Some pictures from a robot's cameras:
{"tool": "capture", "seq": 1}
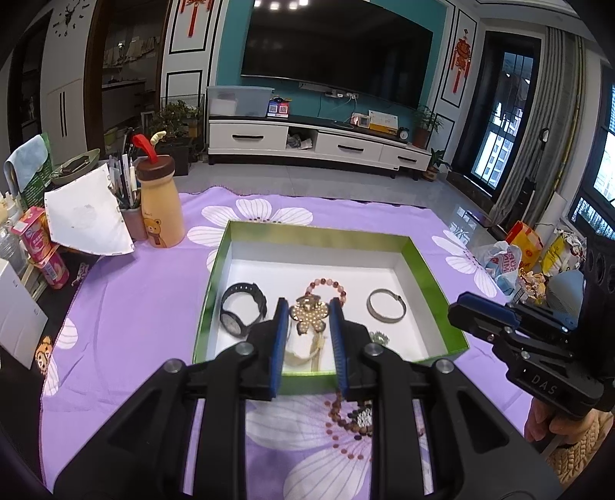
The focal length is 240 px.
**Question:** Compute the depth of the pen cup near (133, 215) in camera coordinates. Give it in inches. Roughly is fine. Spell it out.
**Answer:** Twelve inches.

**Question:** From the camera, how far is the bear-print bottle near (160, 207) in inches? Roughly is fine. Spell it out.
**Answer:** Twelve inches.

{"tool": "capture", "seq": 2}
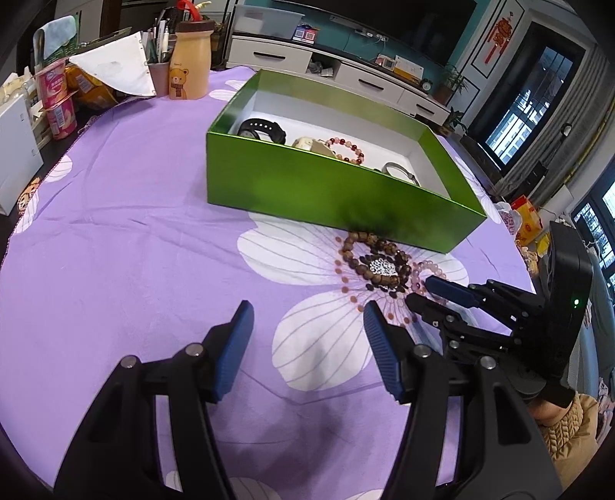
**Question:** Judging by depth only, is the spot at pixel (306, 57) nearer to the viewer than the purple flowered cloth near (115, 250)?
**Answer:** No.

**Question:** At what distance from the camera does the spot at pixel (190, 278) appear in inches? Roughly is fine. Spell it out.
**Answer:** Six inches.

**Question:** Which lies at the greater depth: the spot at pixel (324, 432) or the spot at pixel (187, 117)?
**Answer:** The spot at pixel (187, 117).

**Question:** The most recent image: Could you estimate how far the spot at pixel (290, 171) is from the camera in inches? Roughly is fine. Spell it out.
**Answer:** Seven inches.

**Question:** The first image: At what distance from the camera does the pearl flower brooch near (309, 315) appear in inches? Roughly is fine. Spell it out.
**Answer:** Five inches.

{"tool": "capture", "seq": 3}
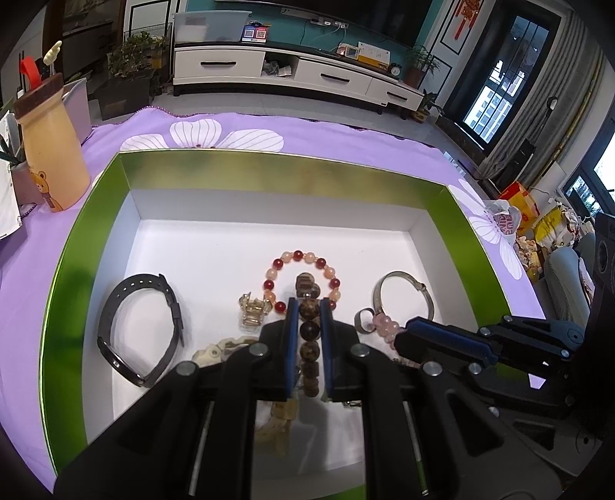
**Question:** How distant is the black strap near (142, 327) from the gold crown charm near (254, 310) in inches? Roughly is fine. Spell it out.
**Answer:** Three inches.

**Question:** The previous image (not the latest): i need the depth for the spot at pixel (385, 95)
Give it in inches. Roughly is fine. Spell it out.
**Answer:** Sixty-four inches.

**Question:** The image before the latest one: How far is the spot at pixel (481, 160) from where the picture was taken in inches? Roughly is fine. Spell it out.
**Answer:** Eighty-two inches.

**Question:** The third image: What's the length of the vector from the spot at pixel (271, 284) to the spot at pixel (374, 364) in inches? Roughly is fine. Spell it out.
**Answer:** Four inches.

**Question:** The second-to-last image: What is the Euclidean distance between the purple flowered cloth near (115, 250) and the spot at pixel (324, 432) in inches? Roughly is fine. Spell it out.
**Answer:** Eight inches.

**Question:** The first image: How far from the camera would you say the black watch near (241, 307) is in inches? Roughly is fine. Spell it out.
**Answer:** Eleven inches.

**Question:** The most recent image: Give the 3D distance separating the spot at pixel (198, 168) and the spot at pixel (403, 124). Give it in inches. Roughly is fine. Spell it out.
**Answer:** Eighty-seven inches.

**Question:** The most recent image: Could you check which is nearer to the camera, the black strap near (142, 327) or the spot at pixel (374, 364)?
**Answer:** The spot at pixel (374, 364).

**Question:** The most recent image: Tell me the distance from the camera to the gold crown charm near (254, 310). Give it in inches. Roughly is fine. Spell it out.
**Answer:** Six inches.

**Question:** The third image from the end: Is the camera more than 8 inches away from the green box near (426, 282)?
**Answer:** Yes.

